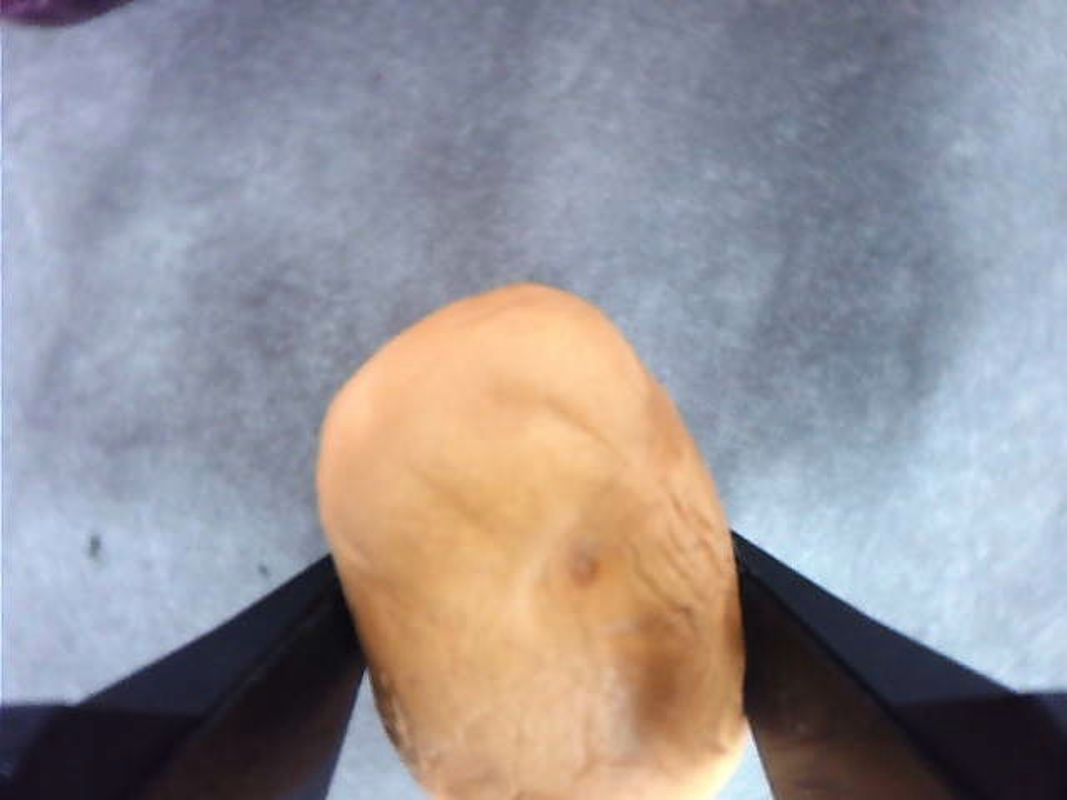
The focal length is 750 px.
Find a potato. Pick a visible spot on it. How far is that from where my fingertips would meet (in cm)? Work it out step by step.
Where the fingertips would meet: pixel (546, 553), depth ≈ 13.3 cm
Potato: pixel (534, 550), depth ≈ 9.0 cm
Forward = object depth − fingertip depth = 9.0 − 13.3 = -4.3 cm
Right of the fingertips ≈ -0.1 cm
Down from the fingertips ≈ -0.9 cm
Straight-line distance = √(forward² + right² + down²) = √((-4.3)² + (-0.1)² + (-0.9)²) = 4.4 cm
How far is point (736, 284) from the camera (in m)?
0.147
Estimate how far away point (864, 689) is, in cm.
8.2
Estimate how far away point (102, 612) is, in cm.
14.0
